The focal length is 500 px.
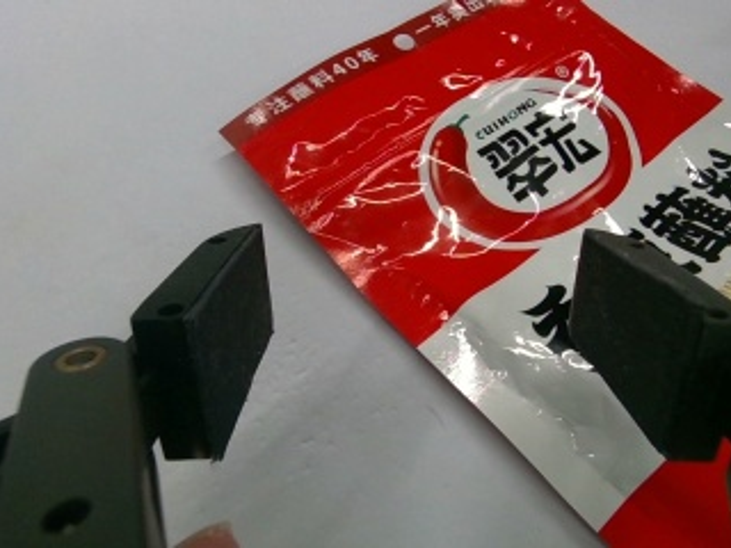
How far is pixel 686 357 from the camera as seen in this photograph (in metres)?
0.071

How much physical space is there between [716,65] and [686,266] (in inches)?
4.68

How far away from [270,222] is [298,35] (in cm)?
10.1

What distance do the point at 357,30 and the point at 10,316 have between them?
0.167 metres

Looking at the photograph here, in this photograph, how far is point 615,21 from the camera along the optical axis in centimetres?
21.6

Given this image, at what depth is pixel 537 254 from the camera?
0.467ft

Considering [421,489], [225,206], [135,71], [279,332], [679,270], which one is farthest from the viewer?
[135,71]

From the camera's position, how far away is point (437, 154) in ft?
0.536

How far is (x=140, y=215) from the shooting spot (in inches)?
6.34

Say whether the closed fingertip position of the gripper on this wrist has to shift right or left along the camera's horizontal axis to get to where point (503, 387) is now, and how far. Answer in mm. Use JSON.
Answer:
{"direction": "right", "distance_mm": 25}

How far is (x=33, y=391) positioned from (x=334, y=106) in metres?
0.134

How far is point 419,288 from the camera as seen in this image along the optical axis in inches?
5.46

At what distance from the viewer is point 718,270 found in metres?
0.132

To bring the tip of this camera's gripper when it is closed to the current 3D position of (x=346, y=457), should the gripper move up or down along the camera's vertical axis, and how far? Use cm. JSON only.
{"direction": "down", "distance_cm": 4.9}

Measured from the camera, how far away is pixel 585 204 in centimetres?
15.1

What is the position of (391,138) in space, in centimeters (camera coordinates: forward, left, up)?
(16.6, -0.9, 4.6)

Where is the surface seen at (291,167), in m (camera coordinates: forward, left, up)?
(0.161, 0.024, 0.034)

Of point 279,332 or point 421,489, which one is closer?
point 421,489

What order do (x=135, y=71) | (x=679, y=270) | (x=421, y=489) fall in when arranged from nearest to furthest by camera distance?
1. (x=679, y=270)
2. (x=421, y=489)
3. (x=135, y=71)

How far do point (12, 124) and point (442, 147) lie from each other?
6.14 inches

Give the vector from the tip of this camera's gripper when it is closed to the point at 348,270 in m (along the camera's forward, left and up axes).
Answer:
(0.036, 0.015, -0.004)

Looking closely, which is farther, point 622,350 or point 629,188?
point 629,188

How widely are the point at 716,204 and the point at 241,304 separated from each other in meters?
0.146

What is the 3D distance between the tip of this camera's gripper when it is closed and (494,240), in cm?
4.8

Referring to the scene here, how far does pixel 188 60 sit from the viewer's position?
0.668 feet

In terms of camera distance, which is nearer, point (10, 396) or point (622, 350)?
point (622, 350)

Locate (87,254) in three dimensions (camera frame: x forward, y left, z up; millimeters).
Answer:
(154, 84, 6)
